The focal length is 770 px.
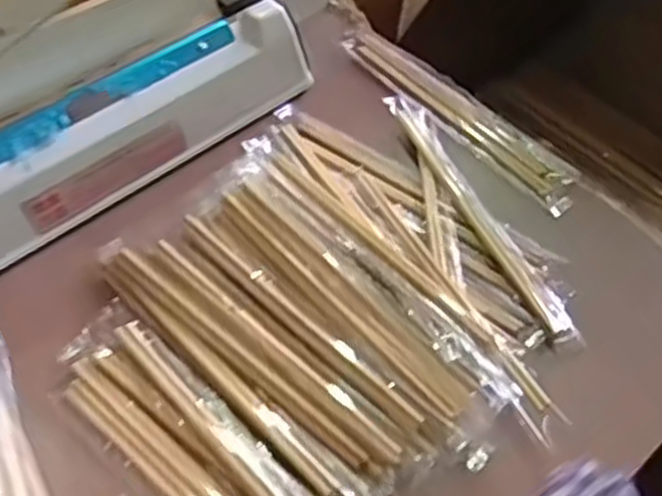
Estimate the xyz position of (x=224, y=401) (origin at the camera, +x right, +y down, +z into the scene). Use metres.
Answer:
(-0.065, 0.096, 0.512)

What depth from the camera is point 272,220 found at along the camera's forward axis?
57.3cm

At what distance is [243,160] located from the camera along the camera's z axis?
61.3 cm

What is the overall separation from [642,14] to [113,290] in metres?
0.608

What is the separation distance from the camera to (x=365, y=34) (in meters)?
0.722

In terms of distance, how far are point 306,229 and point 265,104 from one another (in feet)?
0.497

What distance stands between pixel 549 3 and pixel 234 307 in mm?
568

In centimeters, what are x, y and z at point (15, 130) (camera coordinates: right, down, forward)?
(-21.8, -8.4, 56.6)

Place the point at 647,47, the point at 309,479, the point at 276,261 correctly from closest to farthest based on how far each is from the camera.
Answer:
the point at 309,479, the point at 276,261, the point at 647,47

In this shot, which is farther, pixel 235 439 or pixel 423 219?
pixel 423 219

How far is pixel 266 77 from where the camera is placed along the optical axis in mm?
655

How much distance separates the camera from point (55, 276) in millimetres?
580

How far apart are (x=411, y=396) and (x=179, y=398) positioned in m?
0.149

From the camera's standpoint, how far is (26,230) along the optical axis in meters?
0.588

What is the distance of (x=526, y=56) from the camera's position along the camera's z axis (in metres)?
0.942

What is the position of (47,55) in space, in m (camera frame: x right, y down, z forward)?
(-0.216, -0.150, 0.615)

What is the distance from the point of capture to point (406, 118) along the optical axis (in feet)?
2.124

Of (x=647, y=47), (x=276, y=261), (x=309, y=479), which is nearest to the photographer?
(x=309, y=479)

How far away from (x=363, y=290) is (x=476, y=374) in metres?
0.097

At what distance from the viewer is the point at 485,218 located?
577 mm

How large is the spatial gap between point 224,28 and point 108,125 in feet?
0.392

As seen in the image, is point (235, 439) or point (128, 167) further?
point (128, 167)

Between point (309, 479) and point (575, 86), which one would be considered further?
point (575, 86)
